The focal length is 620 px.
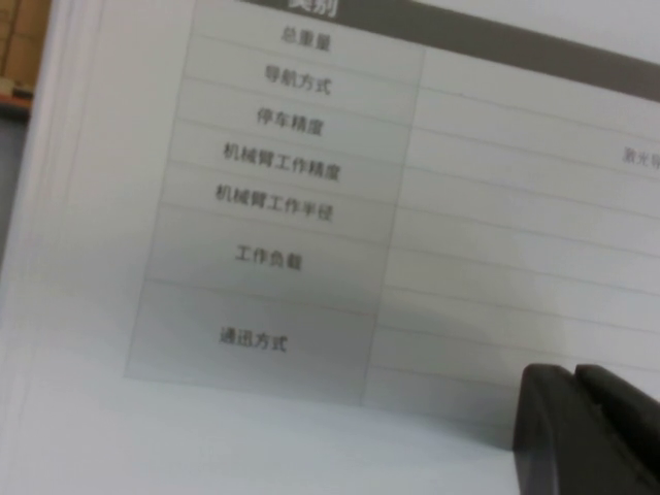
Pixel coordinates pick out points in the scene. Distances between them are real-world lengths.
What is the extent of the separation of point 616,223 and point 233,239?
85 mm

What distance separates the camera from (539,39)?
5.60 inches

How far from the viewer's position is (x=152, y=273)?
12.3 centimetres

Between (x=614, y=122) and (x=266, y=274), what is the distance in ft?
0.287

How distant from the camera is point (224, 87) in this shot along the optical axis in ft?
0.419

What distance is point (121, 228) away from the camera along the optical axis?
123 millimetres

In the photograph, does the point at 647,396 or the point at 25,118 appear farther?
the point at 25,118

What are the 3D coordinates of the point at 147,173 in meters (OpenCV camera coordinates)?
(-0.036, -0.016, 0.125)

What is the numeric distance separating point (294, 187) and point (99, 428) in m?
0.061

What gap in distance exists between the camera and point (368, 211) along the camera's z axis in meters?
0.130

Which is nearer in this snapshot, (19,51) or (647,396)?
(647,396)

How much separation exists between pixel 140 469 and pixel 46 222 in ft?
0.167

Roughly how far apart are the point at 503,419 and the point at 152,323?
7.4cm

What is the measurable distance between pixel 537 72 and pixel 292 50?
0.056 meters

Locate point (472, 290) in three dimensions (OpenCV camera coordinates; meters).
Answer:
(0.031, 0.007, 0.132)

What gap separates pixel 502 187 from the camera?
0.136 meters

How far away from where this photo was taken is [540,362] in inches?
5.25

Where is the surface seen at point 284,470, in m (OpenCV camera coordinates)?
(-0.008, 0.043, 0.124)

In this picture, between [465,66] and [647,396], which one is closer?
[647,396]

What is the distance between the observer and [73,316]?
121 millimetres

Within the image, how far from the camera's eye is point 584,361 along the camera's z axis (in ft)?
0.444
